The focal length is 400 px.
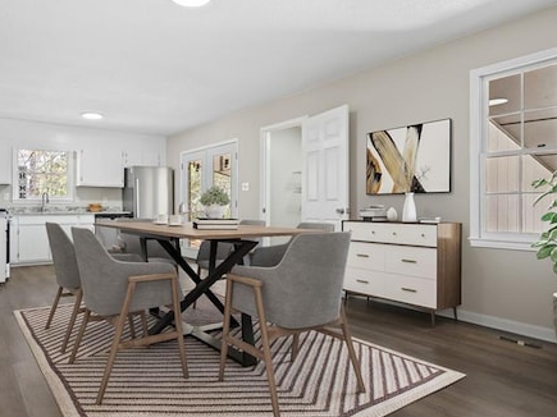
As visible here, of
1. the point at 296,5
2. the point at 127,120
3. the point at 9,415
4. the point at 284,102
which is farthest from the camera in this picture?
the point at 127,120

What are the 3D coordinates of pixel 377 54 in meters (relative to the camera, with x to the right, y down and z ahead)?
(0.93, -1.49, 3.97)

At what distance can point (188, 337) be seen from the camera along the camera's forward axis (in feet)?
9.40

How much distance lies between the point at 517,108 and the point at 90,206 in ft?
21.6

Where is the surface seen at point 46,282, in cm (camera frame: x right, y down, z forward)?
(-297, 95, 475)

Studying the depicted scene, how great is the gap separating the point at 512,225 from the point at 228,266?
8.00ft

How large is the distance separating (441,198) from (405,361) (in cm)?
171

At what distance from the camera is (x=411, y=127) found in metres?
3.96

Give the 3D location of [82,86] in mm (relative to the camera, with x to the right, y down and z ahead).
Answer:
(-2390, -1491, 4561)

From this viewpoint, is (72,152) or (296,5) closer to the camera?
(296,5)

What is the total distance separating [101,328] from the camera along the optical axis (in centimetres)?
298

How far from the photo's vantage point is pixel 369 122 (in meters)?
4.35

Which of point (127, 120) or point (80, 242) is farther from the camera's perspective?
point (127, 120)

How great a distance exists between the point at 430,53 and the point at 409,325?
2.47m

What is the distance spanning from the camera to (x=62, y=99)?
16.6 feet

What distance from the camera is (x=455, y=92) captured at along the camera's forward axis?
369 cm

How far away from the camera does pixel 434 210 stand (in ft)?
12.6

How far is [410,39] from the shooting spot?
3637 millimetres

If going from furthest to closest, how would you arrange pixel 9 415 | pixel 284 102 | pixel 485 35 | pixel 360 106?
pixel 284 102
pixel 360 106
pixel 485 35
pixel 9 415

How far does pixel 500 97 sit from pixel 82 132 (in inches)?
250

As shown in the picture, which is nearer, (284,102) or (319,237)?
(319,237)

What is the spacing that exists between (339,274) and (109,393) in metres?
1.32

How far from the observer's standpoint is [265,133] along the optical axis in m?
5.73
